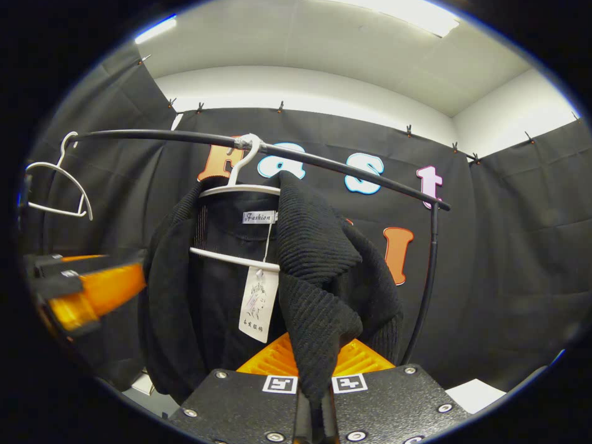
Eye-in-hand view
What's the length of the vector from the black rail at (308, 157) to point (185, 229), in m? Tell me briefly.
It comes to 0.228 m.
Please compute the straight-line distance between point (411, 113) and point (396, 202). Report lengths in m. Tell me briefly.
1.651 m or so.
What is the distance between the camera and the black rail at (308, 157), in m? Tell me briefly.
It's roughly 0.309 m from the lens.
